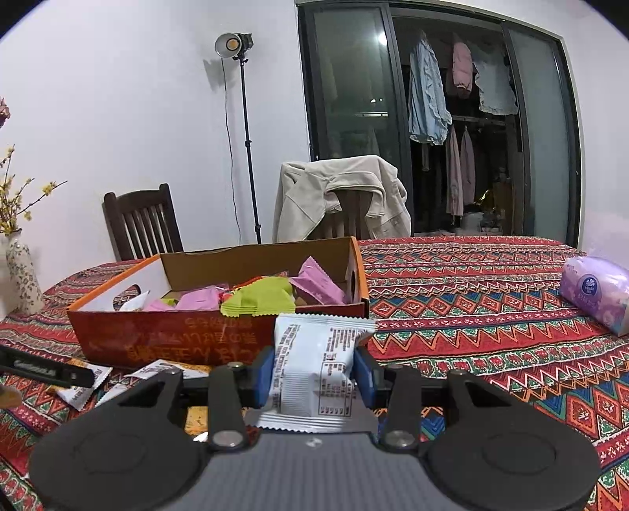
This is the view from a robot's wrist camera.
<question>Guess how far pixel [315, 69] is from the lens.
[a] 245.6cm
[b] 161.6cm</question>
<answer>[b] 161.6cm</answer>
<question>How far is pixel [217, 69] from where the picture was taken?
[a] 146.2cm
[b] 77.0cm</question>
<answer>[a] 146.2cm</answer>
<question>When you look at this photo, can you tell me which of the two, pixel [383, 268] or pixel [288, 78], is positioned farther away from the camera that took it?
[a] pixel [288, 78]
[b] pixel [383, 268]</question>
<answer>[a] pixel [288, 78]</answer>
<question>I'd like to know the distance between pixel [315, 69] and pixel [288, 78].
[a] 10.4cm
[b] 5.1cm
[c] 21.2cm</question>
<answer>[c] 21.2cm</answer>
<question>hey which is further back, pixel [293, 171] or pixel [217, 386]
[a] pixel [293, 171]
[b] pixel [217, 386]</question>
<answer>[a] pixel [293, 171]</answer>
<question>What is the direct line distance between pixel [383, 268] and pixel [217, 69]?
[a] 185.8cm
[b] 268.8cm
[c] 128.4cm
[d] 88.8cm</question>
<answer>[a] 185.8cm</answer>
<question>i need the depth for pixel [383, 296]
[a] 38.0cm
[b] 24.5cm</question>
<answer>[a] 38.0cm</answer>
